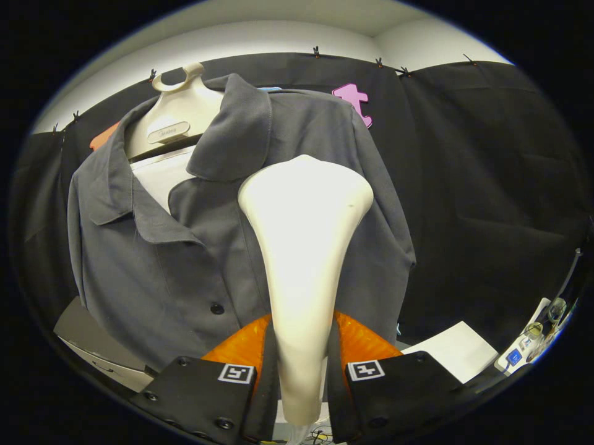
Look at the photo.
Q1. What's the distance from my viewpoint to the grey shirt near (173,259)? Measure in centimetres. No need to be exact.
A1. 16 cm

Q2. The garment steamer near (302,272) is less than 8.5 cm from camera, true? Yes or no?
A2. No

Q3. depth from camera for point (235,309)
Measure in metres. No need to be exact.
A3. 0.17 m

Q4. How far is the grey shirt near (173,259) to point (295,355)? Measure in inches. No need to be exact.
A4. 6 in

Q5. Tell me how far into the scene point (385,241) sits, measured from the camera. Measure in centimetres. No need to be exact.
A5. 19 cm

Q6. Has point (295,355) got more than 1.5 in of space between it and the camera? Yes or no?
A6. Yes

